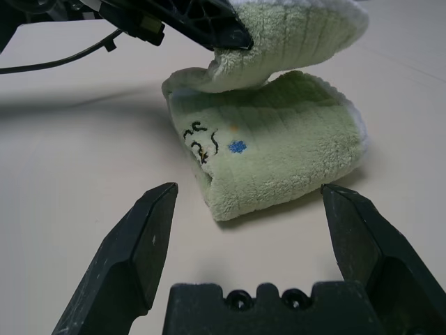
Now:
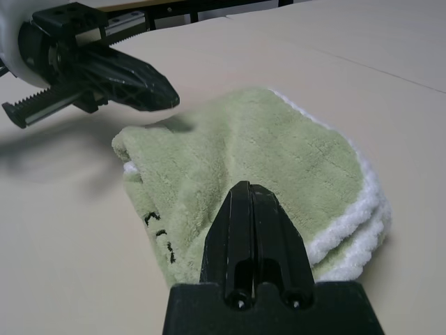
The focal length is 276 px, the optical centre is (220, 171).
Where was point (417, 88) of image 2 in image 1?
[436, 84]
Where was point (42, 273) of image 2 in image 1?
[120, 147]
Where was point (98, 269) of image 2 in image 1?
[158, 151]
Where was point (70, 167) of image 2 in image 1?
[138, 93]
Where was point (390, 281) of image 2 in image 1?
[365, 190]
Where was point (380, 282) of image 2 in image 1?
[357, 189]
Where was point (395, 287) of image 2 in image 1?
[367, 193]
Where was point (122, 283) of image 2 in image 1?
[174, 160]
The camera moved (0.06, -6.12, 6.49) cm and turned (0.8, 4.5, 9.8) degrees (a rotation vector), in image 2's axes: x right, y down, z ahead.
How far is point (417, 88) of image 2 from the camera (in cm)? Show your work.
Same point in image 1: (436, 84)
Lens distortion: small
With the camera's turn undone = (436, 84) rotated by (-0.8, -4.5, -9.8) degrees = (386, 61)
Parallax in x = 386 - 417 = -31 px
Pixels from centre = 386 - 220 = 166 px
Depth = (focal length * move right - pixels from centre * move ahead) / parallax = (276 * 0.06 - 166 * 6.49) / (-31) = (16.56 - 1077.34) / (-31) = -1060.78 / (-31) = 34.2 cm
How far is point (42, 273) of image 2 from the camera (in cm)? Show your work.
Same point in image 1: (120, 147)
Lens distortion: small
With the camera's turn undone = (120, 147) rotated by (-0.8, -4.5, -9.8) degrees = (92, 170)
Parallax in y = 170 - 273 = -103 px
Pixels from centre = 170 - 171 = -1 px
Depth = (focal length * move down - pixels from centre * move ahead) / parallax = (276 * (-6.12) - (-1) * 6.49) / (-103) = (-1689.12 - (-6.49)) / (-103) = -1682.63 / (-103) = 16.3 cm
